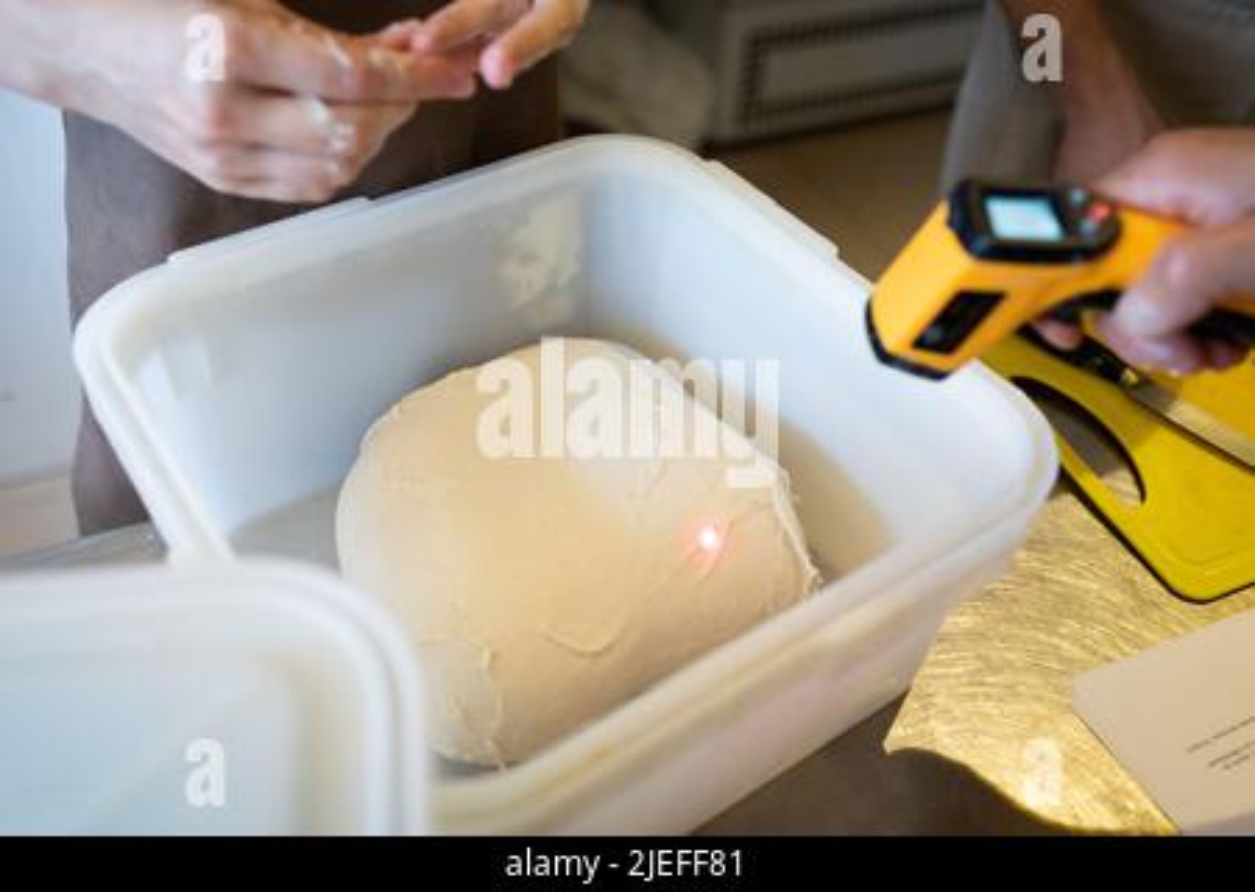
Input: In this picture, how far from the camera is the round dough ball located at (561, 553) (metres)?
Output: 0.851 m
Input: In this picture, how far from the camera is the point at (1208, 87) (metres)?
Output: 1.020 m
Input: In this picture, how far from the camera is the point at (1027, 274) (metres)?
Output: 0.685 m
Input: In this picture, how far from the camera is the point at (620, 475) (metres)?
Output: 0.884 m
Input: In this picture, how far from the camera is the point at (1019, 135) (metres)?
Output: 1.118 m
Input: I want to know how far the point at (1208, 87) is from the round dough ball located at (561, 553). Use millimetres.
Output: 482 mm
